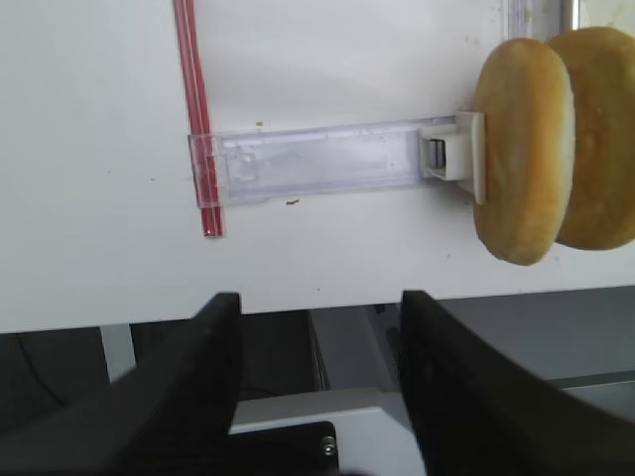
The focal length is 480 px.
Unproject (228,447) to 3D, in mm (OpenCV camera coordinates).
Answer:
(-49, 126, 265)

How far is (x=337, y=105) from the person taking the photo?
0.841ft

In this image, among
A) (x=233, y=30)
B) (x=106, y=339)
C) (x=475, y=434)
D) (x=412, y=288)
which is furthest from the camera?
(x=106, y=339)

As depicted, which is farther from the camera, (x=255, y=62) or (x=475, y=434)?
(x=255, y=62)

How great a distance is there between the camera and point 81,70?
249mm

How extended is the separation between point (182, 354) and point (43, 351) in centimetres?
115.8

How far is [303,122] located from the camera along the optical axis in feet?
0.845

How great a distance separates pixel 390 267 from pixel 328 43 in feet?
0.415

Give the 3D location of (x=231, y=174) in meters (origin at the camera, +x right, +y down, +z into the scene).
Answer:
(-0.047, -0.022, 0.262)

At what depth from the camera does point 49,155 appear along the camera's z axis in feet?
0.844

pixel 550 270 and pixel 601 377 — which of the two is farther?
pixel 601 377

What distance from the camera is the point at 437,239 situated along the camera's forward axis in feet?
0.903

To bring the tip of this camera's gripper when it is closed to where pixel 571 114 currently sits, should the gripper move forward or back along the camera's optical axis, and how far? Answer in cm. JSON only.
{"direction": "forward", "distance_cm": 4.6}

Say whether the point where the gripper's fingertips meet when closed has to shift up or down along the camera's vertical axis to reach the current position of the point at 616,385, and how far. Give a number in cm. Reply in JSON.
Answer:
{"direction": "down", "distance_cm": 13.7}

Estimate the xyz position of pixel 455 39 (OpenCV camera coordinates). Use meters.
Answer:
(0.070, -0.090, 0.251)

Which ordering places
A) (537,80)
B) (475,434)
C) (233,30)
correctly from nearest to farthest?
(475,434), (537,80), (233,30)

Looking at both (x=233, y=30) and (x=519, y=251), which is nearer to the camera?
(x=519, y=251)

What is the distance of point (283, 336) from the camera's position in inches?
38.05

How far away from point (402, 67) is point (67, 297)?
0.222 meters

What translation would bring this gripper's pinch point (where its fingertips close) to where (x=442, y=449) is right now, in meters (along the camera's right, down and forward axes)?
(0.021, 0.014, -0.033)

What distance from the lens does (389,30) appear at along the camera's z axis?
0.249m

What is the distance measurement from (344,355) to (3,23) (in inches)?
24.02

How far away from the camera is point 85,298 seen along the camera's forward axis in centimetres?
27.6

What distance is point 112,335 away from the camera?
1.028 metres

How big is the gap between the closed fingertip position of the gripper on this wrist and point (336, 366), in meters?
0.646

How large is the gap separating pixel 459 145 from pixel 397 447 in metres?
0.176

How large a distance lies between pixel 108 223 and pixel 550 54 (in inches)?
8.91
